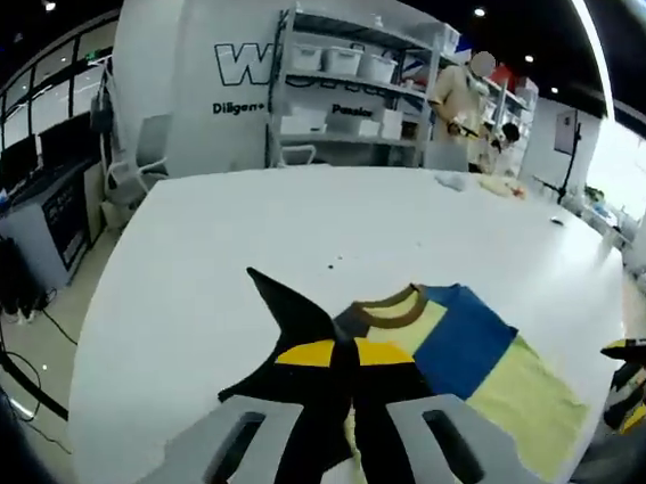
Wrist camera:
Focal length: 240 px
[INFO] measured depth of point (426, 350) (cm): 29.1
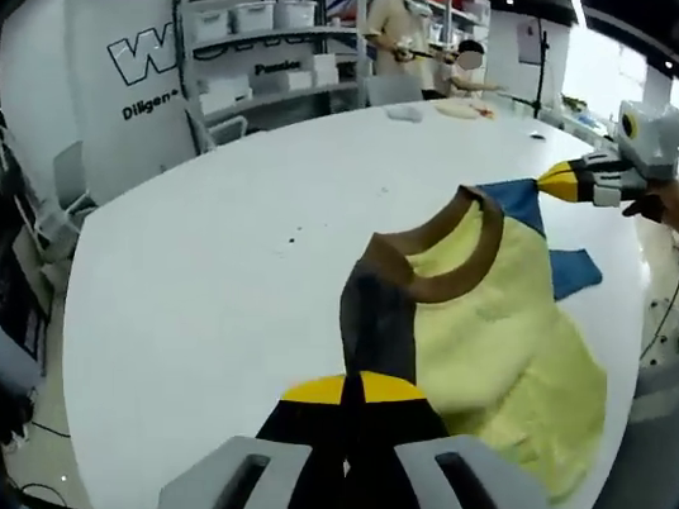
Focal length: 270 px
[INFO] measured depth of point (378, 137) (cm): 77.5
